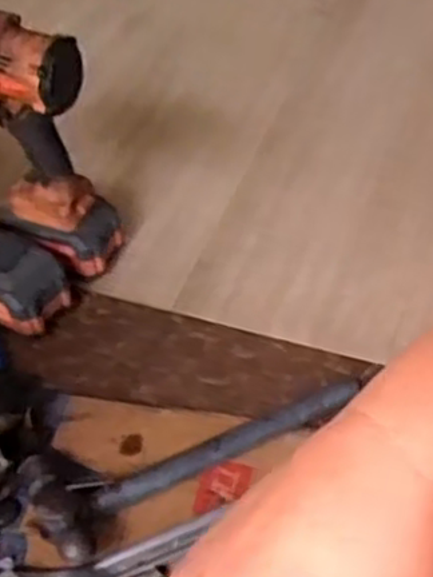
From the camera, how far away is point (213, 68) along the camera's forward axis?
4.468 feet

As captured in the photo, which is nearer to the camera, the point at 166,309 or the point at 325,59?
the point at 166,309

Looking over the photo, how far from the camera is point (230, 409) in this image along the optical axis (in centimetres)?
90.0

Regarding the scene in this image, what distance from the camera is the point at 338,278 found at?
1.02 metres

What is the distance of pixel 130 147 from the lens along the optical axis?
3.912 feet

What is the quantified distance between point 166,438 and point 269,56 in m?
0.74

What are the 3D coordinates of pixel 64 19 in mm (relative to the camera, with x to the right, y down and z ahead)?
(-269, -476, 1647)

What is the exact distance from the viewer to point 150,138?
119.9cm

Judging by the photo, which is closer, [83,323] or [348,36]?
[83,323]

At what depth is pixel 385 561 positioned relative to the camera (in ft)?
0.72

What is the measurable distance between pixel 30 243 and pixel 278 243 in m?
0.29

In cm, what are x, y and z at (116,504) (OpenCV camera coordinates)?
(-8.9, 19.4, 78.1)

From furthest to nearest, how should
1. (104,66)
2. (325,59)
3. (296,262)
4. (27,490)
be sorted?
(104,66)
(325,59)
(296,262)
(27,490)

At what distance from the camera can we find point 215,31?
138.7 centimetres

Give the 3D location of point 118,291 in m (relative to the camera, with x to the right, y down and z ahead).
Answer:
(-0.112, 0.005, 1.018)

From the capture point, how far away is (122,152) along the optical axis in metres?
1.18

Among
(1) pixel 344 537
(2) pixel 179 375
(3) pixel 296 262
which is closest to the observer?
(1) pixel 344 537

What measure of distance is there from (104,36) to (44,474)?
1064 mm

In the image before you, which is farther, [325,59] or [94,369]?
[325,59]

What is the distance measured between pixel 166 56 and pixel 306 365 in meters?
0.61

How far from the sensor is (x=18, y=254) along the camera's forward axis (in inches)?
38.24

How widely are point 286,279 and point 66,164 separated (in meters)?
0.28

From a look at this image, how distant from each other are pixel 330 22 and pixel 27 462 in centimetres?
90.7
